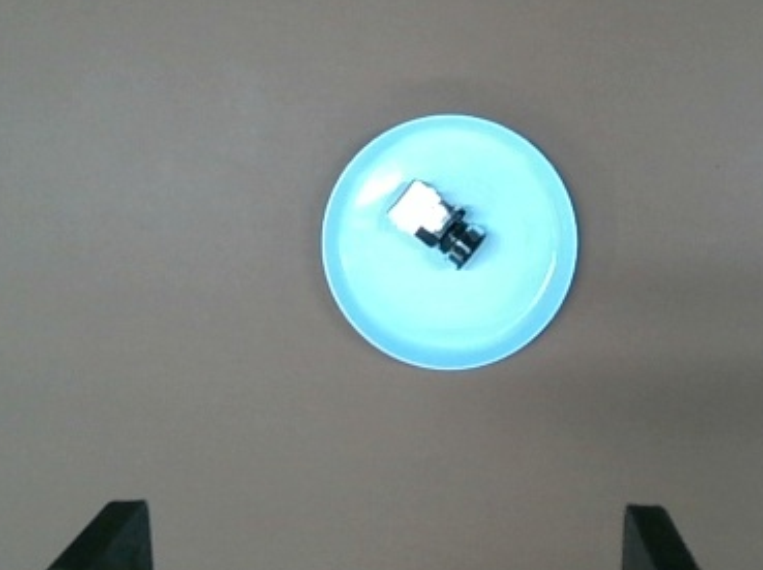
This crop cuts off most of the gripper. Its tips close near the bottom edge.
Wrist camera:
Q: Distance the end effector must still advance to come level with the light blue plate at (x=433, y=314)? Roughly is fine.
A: around 43 cm
